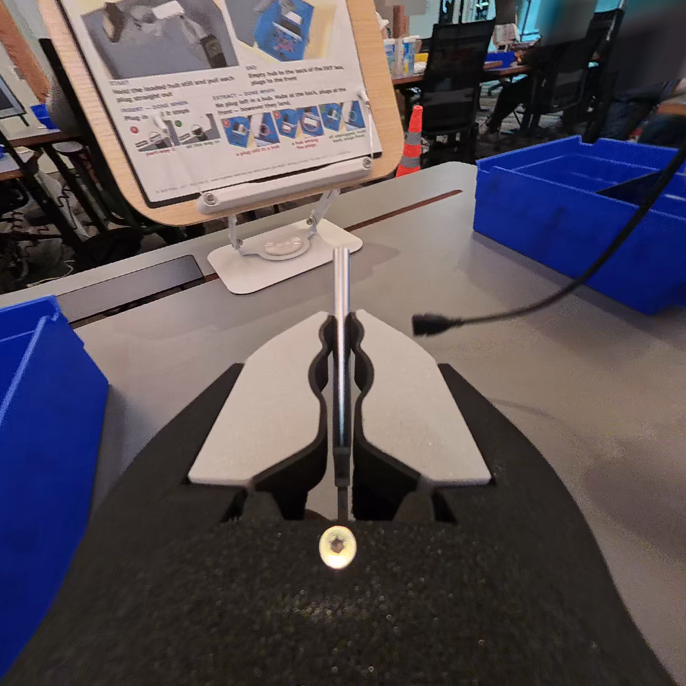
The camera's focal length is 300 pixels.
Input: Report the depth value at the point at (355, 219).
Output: 56.8cm
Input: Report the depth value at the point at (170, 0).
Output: 28.5cm
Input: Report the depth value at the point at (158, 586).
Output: 4.5cm
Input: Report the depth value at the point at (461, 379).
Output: 8.9cm
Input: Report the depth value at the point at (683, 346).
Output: 29.1cm
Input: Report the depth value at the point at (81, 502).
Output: 22.1cm
